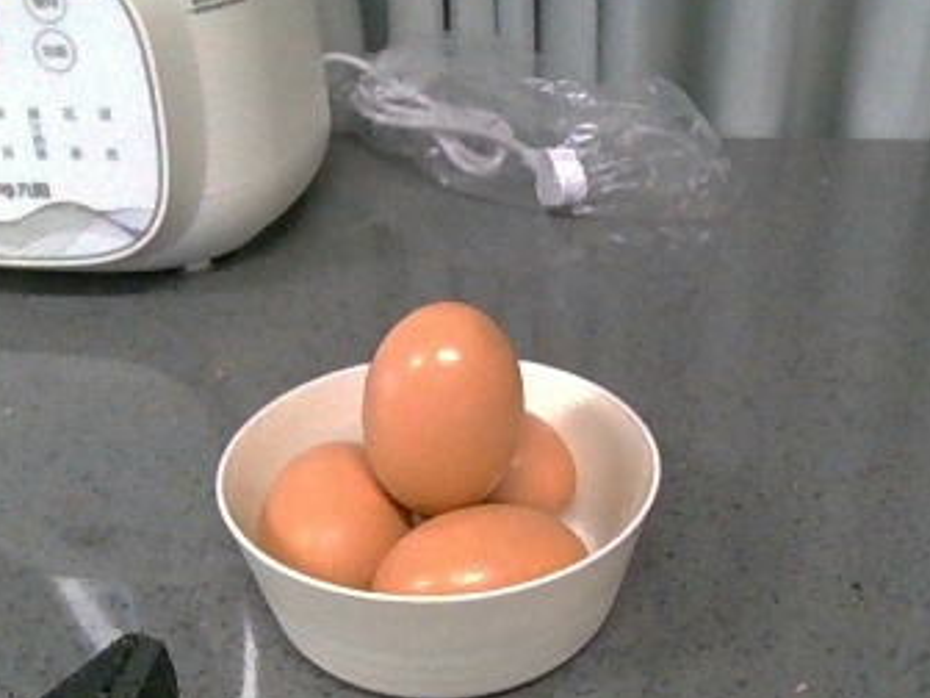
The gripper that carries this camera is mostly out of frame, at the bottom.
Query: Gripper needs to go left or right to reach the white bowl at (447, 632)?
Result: Left
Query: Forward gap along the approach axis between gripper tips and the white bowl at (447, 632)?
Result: 12.1 centimetres
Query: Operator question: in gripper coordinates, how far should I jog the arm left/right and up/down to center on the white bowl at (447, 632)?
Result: Left: 2.3 centimetres and down: 10.1 centimetres
